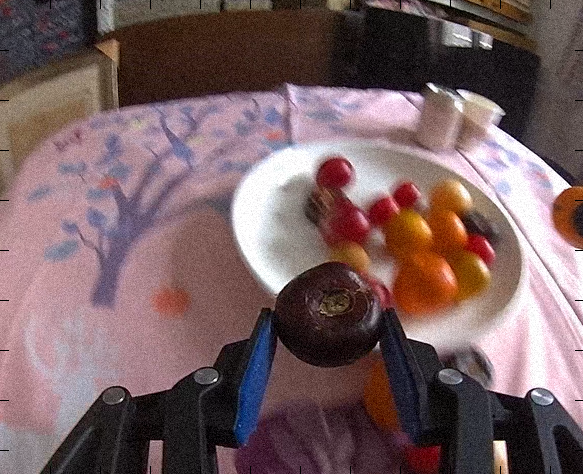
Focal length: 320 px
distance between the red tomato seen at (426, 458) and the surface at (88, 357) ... 0.22 metres
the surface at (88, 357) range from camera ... 0.18 metres
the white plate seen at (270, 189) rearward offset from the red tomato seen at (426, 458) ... 0.17 metres
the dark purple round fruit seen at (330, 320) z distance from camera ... 0.11 metres
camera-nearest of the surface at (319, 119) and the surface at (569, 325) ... the surface at (569, 325)
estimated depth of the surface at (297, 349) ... 0.11 metres
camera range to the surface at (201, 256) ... 0.25 metres
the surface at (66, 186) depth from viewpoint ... 0.32 metres
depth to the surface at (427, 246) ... 0.23 metres
